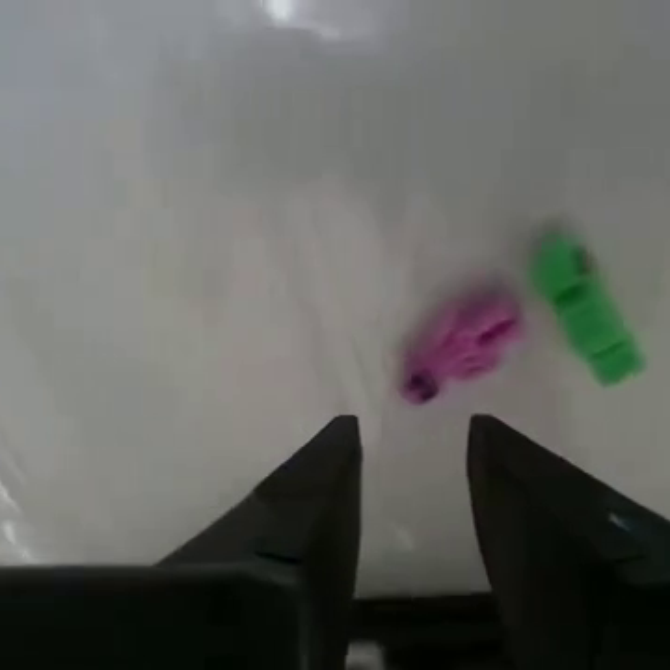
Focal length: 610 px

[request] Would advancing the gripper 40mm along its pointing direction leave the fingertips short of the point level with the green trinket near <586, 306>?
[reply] No.
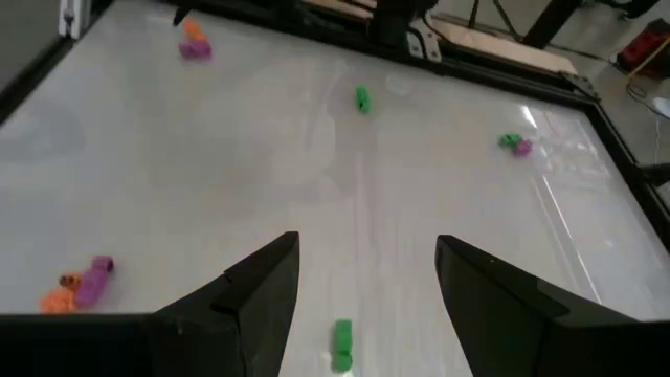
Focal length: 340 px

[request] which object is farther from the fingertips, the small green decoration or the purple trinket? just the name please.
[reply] The small green decoration.
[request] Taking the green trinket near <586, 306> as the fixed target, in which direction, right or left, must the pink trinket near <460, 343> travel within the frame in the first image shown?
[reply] Right.
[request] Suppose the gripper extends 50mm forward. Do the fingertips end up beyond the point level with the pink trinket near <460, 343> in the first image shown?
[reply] Yes.
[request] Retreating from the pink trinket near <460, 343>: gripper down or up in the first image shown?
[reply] Down.
